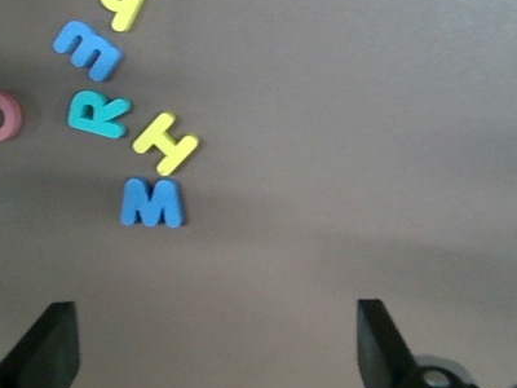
**Question:** Compared with the jaws, is the blue letter near <146, 208> on the left or the right?
**Answer:** Left

**Question:** How far must you still advance to be level with the blue letter near <146, 208>?
**Answer:** 6.0 inches

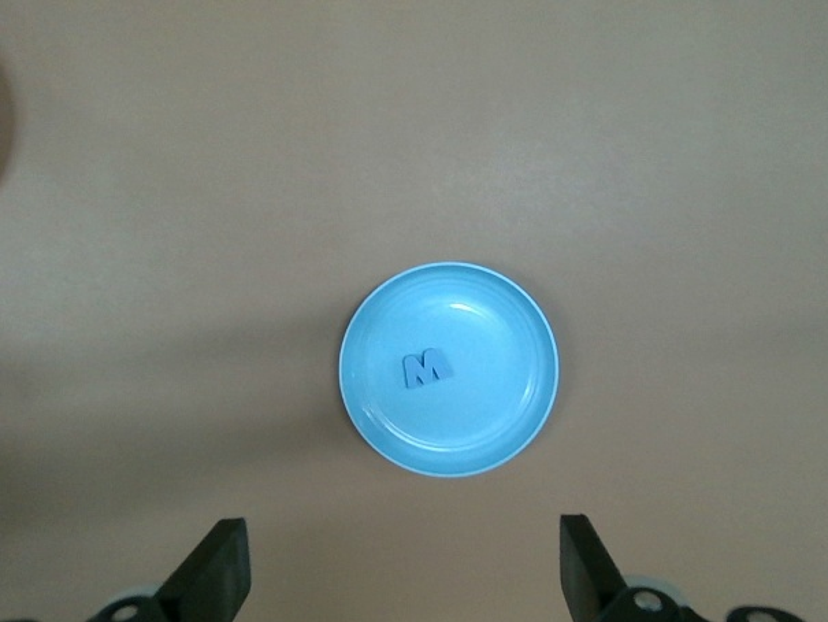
**Question:** Compared with the jaws, is the blue plate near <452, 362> on the left or the right?
**Answer:** Right

**Question:** How far must you still advance to be level with the blue plate?
**Answer:** 13.0 inches

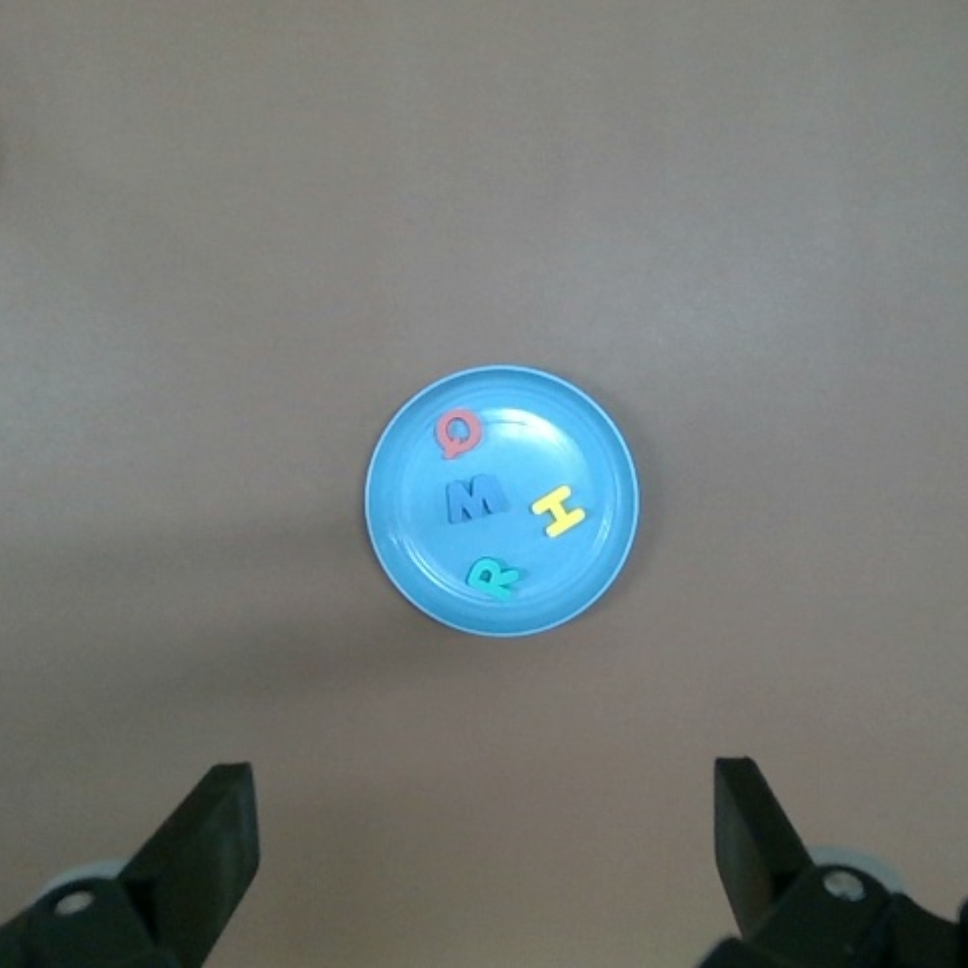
**Question:** How far must you still advance to be level with the blue plate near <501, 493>?
**Answer:** 16.6 inches

